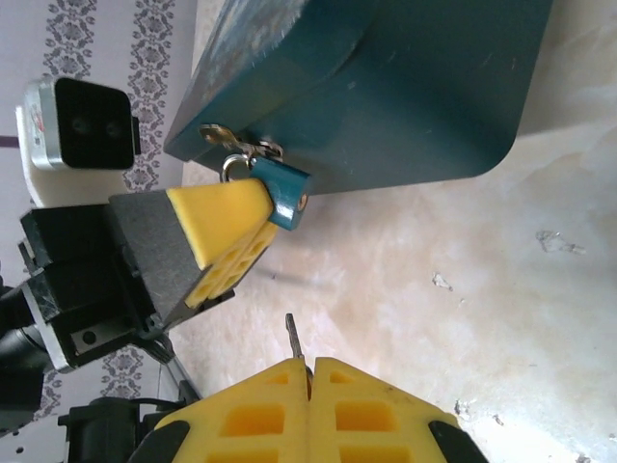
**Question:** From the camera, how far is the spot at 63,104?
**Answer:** 16.9 centimeters

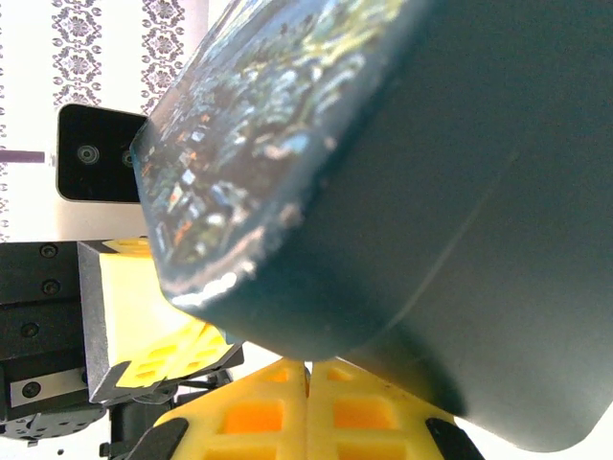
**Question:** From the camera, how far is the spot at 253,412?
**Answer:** 7.1 centimeters

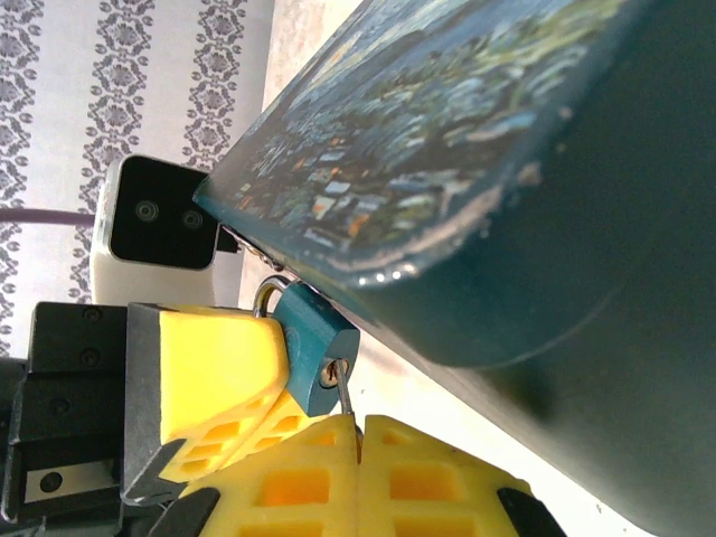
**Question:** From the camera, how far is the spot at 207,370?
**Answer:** 11.1 centimeters

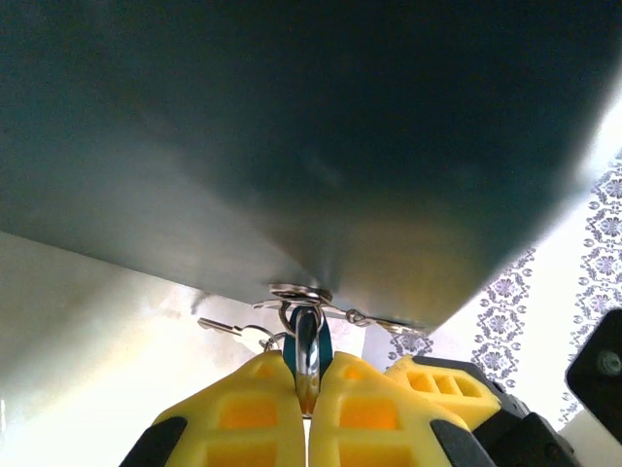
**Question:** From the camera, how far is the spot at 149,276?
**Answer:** 11.4 centimeters

